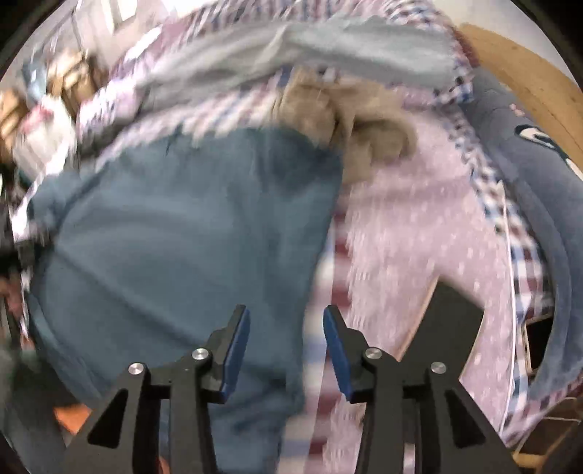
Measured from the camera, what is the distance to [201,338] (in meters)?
0.17

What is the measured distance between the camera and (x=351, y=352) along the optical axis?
0.267 ft

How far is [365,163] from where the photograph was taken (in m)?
0.28

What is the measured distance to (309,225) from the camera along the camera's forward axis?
0.22 metres

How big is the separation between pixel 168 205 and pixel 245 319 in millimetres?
224

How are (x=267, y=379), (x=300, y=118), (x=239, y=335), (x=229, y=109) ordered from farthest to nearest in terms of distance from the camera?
(x=229, y=109) > (x=300, y=118) > (x=267, y=379) > (x=239, y=335)

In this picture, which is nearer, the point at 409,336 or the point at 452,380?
the point at 452,380

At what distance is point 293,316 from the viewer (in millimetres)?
179

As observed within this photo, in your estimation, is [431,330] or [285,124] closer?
[431,330]

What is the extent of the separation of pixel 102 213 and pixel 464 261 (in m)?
0.47

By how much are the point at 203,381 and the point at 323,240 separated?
0.563 feet

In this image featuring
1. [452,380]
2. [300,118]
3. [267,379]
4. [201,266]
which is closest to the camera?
[452,380]

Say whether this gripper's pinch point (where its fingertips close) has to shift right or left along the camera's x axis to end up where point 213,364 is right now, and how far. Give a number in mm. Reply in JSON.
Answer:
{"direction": "left", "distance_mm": 28}

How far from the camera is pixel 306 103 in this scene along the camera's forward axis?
24.0 cm

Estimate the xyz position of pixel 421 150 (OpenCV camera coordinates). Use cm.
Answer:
(24.1, -18.6, 32.1)

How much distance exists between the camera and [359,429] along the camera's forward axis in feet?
0.49

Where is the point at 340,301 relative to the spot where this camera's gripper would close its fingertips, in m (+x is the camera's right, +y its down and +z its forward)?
(0.047, 0.006, 0.066)

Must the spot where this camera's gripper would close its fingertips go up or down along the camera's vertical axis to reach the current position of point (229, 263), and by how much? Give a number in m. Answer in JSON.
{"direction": "up", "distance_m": 0.027}

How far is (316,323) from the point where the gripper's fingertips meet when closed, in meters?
0.07

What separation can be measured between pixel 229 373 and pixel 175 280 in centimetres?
16.5

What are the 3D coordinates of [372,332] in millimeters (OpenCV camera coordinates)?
(75, 70, 181)

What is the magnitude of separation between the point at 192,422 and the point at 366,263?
0.20 metres

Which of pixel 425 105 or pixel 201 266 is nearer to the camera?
pixel 201 266

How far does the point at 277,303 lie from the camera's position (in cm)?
18.4

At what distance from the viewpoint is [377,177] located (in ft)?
0.90

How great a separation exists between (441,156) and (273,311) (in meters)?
0.40

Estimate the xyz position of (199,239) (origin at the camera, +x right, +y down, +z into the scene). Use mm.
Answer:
(-92, -15, 222)
